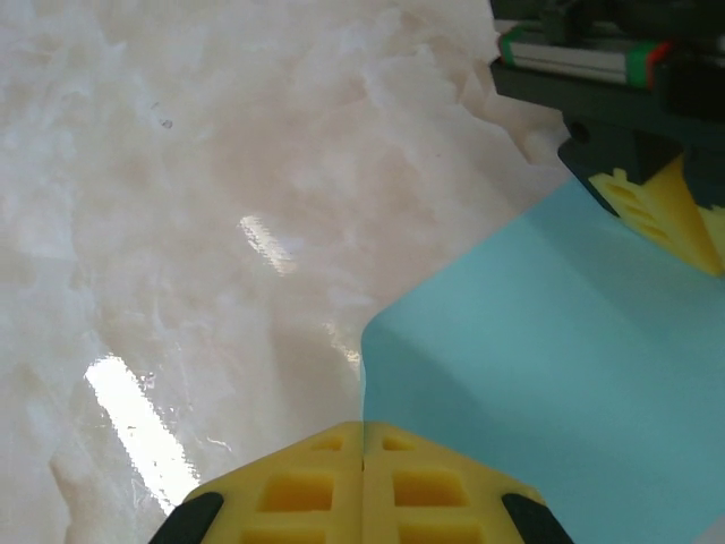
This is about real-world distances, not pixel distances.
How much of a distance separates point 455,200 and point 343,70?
6.7cm

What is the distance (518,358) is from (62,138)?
0.596 feet

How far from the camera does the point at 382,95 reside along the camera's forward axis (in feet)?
0.538

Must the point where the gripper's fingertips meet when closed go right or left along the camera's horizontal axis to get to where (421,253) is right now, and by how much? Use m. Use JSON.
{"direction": "right", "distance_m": 0.019}

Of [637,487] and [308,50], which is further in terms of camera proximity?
[308,50]

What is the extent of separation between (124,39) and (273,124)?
0.077 metres

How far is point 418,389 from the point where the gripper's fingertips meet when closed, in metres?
0.045

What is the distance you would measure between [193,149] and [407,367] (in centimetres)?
11.0

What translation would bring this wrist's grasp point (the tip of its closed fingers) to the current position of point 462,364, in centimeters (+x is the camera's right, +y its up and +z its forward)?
(3.0, 0.9, 4.3)

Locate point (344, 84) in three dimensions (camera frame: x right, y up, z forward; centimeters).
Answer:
(-0.7, 7.2, 16.6)

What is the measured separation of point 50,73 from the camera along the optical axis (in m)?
0.176

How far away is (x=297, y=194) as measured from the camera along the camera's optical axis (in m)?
0.155

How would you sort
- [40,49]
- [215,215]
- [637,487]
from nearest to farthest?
[637,487] → [215,215] → [40,49]

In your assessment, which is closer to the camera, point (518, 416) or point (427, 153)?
point (518, 416)

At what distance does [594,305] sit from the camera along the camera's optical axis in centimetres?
13.8

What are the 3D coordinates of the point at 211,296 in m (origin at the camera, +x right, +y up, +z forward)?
(-0.050, -0.006, 0.147)

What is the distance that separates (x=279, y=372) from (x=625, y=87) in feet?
0.375

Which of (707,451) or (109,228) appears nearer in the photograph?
(707,451)

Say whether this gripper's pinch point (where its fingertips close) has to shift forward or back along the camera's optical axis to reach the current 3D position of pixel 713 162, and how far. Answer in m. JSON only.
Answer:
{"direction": "back", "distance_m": 0.017}

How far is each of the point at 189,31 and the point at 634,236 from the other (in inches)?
7.21

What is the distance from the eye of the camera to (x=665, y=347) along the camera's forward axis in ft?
0.439

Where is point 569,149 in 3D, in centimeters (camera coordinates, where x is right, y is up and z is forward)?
(5.3, 3.3, 11.4)

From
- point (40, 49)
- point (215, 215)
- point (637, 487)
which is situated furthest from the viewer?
point (40, 49)

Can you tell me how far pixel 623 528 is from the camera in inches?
4.78

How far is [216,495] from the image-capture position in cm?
6.3

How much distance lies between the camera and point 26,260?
6.08 inches

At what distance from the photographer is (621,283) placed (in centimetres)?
14.0
